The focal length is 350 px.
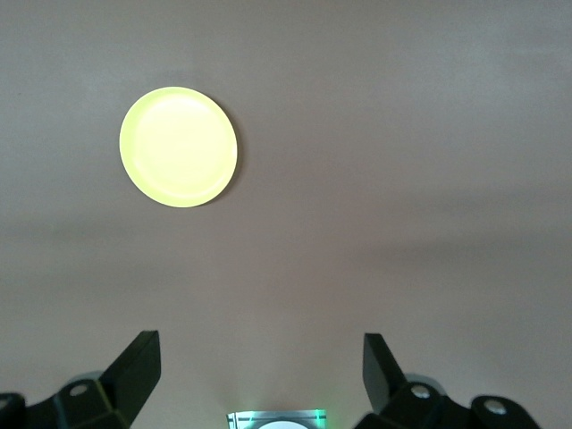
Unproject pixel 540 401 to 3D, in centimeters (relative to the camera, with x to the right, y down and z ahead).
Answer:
(48.3, 35.7, 65.9)

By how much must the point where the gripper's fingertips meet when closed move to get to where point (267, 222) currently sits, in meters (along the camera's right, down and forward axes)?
(-0.024, -0.048, 0.418)

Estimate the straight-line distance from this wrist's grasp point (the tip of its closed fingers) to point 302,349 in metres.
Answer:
0.517

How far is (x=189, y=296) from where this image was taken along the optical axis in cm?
62.0

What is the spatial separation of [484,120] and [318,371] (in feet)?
1.713

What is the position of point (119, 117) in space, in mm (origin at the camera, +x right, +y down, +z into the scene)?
(-268, -156, 544)

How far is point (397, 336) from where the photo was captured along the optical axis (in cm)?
63.1

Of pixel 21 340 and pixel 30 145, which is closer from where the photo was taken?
pixel 30 145

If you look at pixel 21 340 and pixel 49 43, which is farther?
pixel 21 340

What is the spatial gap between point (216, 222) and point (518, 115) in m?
0.508

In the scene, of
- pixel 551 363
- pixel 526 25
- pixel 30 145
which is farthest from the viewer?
pixel 551 363

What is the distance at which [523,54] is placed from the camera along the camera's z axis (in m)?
0.507

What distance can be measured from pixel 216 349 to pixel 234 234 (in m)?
0.232

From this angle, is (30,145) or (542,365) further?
(542,365)

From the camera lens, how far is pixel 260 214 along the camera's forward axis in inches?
22.78

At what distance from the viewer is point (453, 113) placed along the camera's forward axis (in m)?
0.530

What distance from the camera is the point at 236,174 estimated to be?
1.846 feet

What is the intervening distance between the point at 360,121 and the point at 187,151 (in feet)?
0.907

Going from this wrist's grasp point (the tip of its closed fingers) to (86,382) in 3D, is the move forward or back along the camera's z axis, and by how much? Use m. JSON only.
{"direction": "back", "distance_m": 0.053}

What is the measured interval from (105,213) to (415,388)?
597 millimetres

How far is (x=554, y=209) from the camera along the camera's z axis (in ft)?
1.849

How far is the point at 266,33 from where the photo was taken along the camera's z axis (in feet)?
1.667

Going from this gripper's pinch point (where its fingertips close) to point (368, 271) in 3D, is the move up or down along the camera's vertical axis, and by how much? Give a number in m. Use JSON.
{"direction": "down", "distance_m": 0.036}

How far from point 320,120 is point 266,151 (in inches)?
3.82

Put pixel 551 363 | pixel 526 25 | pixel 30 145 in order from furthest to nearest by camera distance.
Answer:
pixel 551 363 → pixel 30 145 → pixel 526 25

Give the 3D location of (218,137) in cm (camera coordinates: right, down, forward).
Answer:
(-10.9, -12.3, 54.1)

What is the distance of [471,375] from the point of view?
25.52 inches
